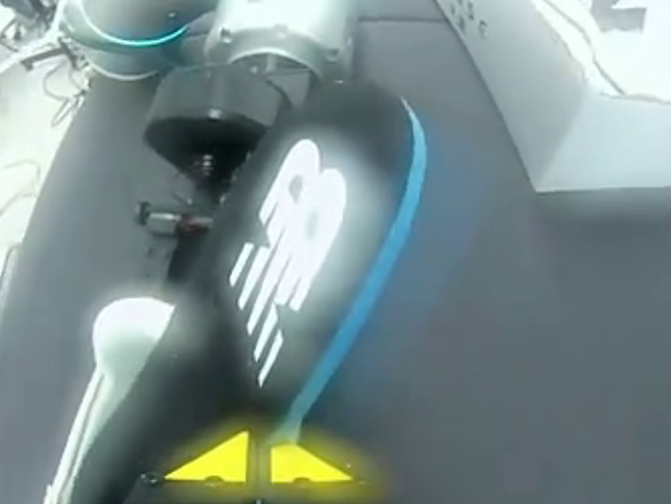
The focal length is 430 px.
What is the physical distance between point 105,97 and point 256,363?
36.5 cm

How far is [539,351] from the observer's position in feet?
0.76

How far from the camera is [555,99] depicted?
230 mm

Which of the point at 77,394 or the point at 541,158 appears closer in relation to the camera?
the point at 77,394

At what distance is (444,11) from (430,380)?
0.35 m

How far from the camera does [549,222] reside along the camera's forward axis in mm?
267

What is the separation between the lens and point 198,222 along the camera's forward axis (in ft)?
0.81

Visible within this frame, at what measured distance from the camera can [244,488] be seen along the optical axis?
0.08m

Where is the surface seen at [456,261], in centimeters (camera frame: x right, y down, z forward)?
(7.6, 0.5, 25.8)

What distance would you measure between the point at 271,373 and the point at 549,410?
0.19 metres

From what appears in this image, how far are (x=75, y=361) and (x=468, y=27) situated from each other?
409 mm

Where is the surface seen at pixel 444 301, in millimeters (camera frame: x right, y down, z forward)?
(65, 28, 247)

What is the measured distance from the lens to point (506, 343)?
235 millimetres

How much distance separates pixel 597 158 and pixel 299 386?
0.26m

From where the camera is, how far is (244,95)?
17.2cm

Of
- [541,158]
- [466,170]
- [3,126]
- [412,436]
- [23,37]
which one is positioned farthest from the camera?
[23,37]

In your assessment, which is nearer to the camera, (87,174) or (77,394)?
(77,394)

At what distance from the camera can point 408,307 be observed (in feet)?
0.81

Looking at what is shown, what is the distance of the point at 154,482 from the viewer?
0.07 metres

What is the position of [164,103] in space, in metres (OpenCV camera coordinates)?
(-0.073, -0.067, 0.169)

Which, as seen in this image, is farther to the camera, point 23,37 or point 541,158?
point 23,37

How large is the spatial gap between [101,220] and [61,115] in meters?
1.62

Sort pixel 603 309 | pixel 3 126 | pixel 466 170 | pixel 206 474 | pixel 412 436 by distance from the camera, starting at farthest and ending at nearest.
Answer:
1. pixel 3 126
2. pixel 466 170
3. pixel 603 309
4. pixel 412 436
5. pixel 206 474
